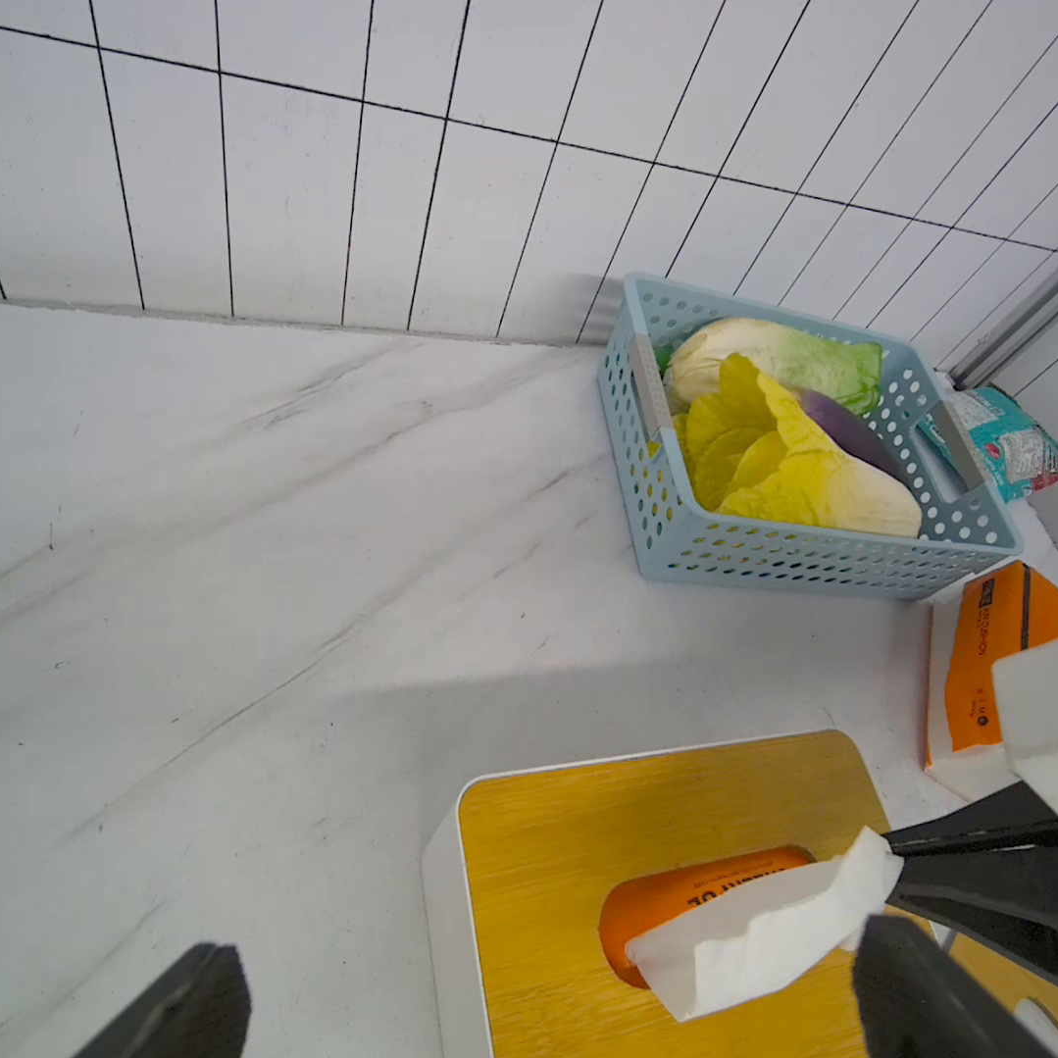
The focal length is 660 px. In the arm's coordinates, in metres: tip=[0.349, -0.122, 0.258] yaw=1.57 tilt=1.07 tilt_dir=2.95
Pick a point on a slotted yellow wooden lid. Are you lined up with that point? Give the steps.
Slotted yellow wooden lid: pixel (608, 978)
Where the gripper would land if lowered vertically: (330, 1017)
Error right in the picture ≈ 0.088 m
Error up in the picture ≈ 0.010 m
Picture right, in the arm's axes = (cos(yaw), sin(yaw)) = (cos(1.57), sin(1.57)) = (0.001, 1.000)
Picture up, in the arm's axes = (-sin(yaw), cos(yaw)) = (-1.000, 0.001)
Move = error right · picture right + error up · picture up = 0.088 · (0.001, 1.000) + 0.010 · (-1.000, 0.001) = (-0.010, 0.088) m
New position = tip + move = (0.349, -0.122) + (-0.010, 0.088) = (0.339, -0.034) m
Distance to move = √((-0.010)² + 0.088²) = 0.089 m
Lined up (within 0.02 m)? 0.089 ≥ 0.02, so no
